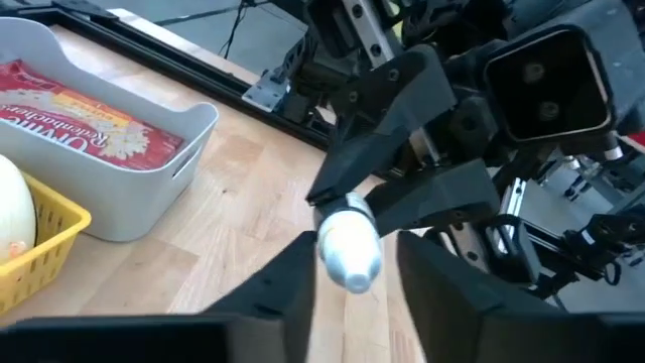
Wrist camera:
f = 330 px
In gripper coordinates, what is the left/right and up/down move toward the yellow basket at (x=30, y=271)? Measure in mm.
173 mm to the left and 50 mm down
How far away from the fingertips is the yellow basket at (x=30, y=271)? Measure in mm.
188 mm
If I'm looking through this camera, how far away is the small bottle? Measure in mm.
92 mm
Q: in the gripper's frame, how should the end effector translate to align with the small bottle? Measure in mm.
5 mm to the left and 15 mm up
